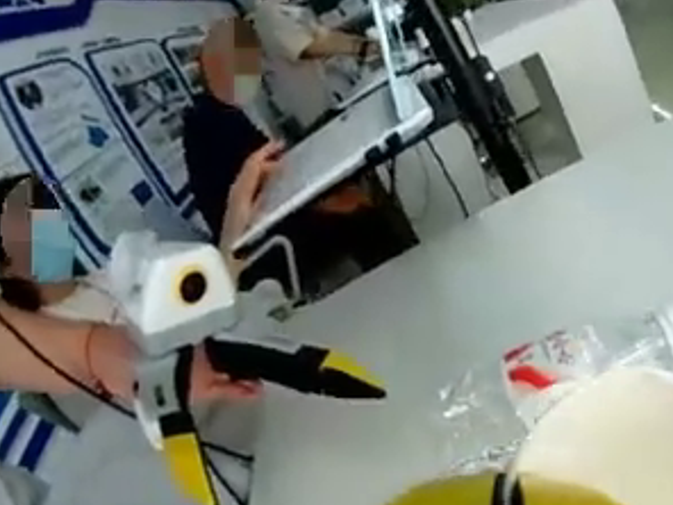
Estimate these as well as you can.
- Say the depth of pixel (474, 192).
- The camera is 175 cm from pixel (474, 192).
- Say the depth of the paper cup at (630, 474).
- The camera is 10 cm from the paper cup at (630, 474).
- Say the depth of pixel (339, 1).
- The camera is 482 cm from pixel (339, 1).
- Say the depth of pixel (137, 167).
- The camera is 252 cm from pixel (137, 167).
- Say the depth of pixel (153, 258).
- The camera is 36 cm from pixel (153, 258).
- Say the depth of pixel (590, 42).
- The camera is 156 cm from pixel (590, 42).
